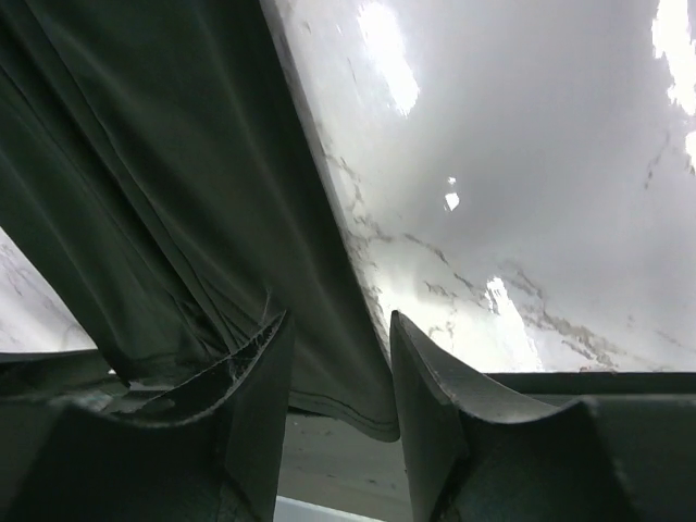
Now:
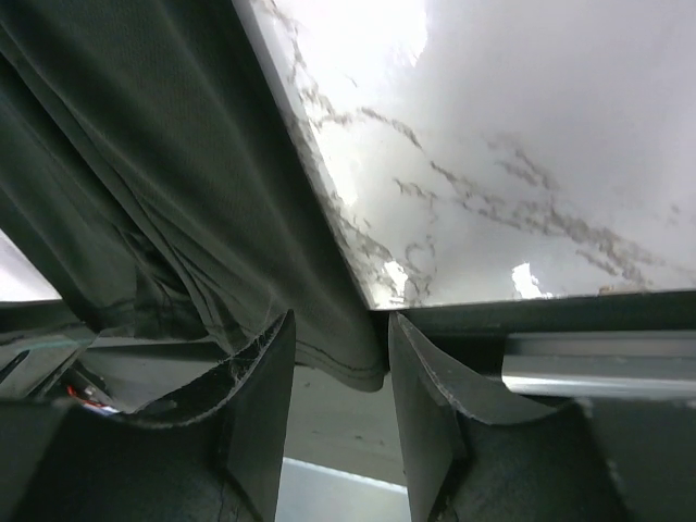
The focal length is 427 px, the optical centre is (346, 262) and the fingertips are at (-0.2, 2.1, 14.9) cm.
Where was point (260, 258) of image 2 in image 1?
[303, 328]
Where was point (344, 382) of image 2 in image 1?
[365, 432]
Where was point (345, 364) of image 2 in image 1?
[369, 418]
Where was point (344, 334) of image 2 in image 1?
[370, 393]
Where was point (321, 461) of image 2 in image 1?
[332, 504]
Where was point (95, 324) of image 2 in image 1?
[126, 373]
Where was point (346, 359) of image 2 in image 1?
[370, 414]
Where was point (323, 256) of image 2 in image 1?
[360, 331]
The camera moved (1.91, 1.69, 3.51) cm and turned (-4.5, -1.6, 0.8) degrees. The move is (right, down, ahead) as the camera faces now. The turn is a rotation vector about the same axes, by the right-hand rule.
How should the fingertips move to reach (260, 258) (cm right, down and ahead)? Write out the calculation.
Same point in image 1: (303, 328)
Lens distortion: small
With the camera's turn undone = (303, 328) rotated by (4.5, 1.6, -0.8) degrees = (316, 294)
Parallax in x = 316 - 260 = 56 px
Pixels from centre = 316 - 346 = -30 px
Depth = (focal length * move right - pixels from centre * move ahead) / parallax = (427 * 1.91 - (-30) * 3.51) / 56 = (815.57 - (-105.3)) / 56 = 920.87 / 56 = 16.4 cm
Right of the camera = (x - centre x) * depth / focal length = (260 - 346) * 16.4 / 427 = -3.3 cm
Down from the camera = (y - centre y) * depth / focal length = (258 - 262) * 16.4 / 427 = -0.2 cm
From the fingertips = (right, down, depth) - fingertips = (-3.3, -0.2, 16.4) - (-0.2, 2.1, 14.9) = (-3.1, -2.3, 1.5) cm
Between the fingers? no
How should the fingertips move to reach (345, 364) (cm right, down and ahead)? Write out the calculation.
Same point in image 1: (369, 418)
Lens distortion: small
With the camera's turn undone = (369, 418) rotated by (4.5, 1.6, -0.8) degrees = (382, 381)
Parallax in x = 382 - 345 = 37 px
Pixels from centre = 382 - 346 = 36 px
Depth = (focal length * move right - pixels from centre * move ahead) / parallax = (427 * 1.91 - 36 * 3.51) / 37 = (815.57 - 126.36) / 37 = 689.21 / 37 = 18.6 cm
Right of the camera = (x - centre x) * depth / focal length = (345 - 346) * 18.6 / 427 = 0.0 cm
Down from the camera = (y - centre y) * depth / focal length = (364 - 262) * 18.6 / 427 = 4.4 cm
From the fingertips = (right, down, depth) - fingertips = (0.0, 4.4, 18.6) - (-0.2, 2.1, 14.9) = (0.2, 2.3, 3.7) cm
Between the fingers? no
